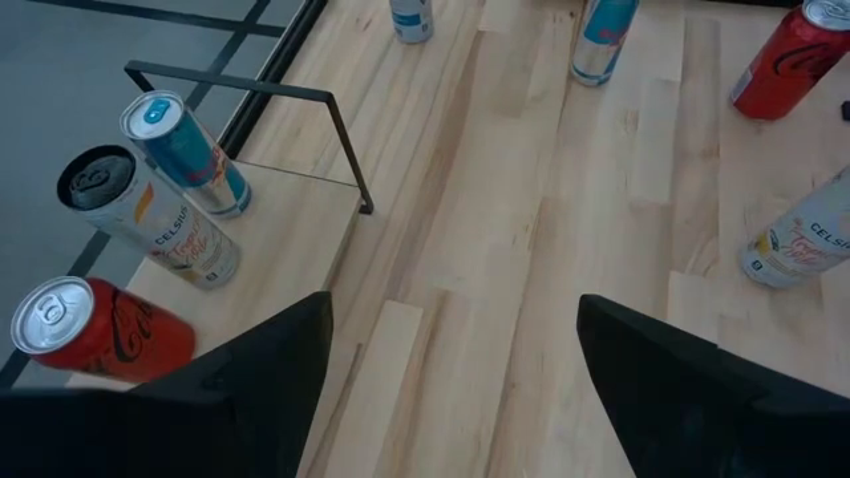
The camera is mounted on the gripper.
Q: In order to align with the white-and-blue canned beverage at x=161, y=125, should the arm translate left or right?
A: left
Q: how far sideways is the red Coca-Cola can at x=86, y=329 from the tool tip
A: left: 23.9cm
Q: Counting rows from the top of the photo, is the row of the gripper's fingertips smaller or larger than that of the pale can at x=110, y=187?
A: larger
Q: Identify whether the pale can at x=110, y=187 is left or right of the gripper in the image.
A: left
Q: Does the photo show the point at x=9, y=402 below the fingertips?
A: yes
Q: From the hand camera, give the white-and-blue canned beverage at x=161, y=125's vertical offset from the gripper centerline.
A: up: 2.7cm
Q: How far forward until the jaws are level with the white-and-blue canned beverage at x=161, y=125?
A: about 25.9cm
